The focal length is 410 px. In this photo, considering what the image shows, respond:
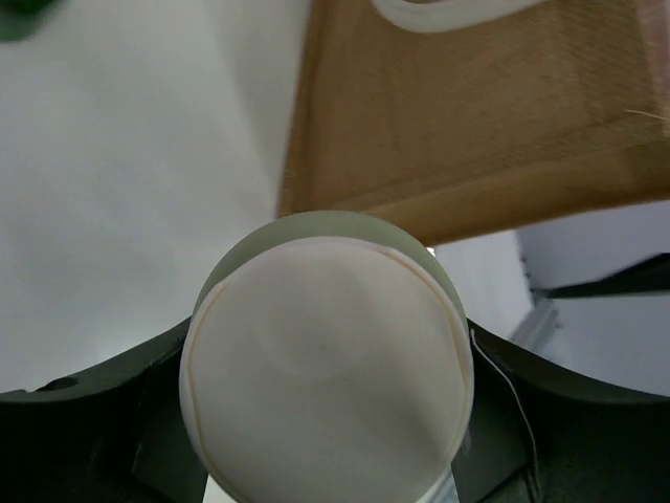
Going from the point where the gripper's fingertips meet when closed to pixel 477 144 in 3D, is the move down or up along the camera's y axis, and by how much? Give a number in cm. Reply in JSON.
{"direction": "up", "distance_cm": 8.3}

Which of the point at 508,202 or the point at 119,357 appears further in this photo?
the point at 508,202

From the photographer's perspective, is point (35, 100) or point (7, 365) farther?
point (35, 100)

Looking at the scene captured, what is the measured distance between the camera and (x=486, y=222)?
330 millimetres

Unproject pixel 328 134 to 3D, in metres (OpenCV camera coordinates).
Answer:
(-0.007, -0.100, 0.337)

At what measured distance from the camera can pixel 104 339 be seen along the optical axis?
0.245m

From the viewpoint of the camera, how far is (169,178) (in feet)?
0.931

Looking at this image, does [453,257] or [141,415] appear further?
[453,257]

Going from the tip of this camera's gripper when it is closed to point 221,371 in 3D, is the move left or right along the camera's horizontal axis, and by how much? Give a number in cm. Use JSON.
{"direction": "left", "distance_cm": 2.0}

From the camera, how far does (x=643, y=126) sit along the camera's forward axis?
177 millimetres

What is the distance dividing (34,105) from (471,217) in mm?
305

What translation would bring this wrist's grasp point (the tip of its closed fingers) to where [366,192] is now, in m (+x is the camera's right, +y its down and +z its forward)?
(0.024, -0.066, 0.151)

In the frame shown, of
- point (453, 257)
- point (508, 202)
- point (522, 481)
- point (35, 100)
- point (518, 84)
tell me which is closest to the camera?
point (522, 481)

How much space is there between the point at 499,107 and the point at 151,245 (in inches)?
9.07

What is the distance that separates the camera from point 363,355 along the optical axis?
7.7cm

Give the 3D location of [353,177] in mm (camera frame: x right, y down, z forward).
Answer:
(13, -59, 310)

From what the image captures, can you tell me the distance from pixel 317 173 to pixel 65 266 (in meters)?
0.193

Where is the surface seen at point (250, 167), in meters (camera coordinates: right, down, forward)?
(-0.070, -0.072, 0.332)

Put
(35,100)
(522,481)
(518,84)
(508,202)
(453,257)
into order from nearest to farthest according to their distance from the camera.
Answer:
(522,481) < (518,84) < (35,100) < (508,202) < (453,257)

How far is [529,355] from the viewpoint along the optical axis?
3.61 inches

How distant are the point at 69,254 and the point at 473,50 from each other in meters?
0.260

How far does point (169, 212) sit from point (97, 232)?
47mm

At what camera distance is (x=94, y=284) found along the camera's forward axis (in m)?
0.245

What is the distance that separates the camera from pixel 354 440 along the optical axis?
3.03 inches

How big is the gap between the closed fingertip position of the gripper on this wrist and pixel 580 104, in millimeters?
156

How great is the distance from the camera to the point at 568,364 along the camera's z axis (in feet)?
2.616
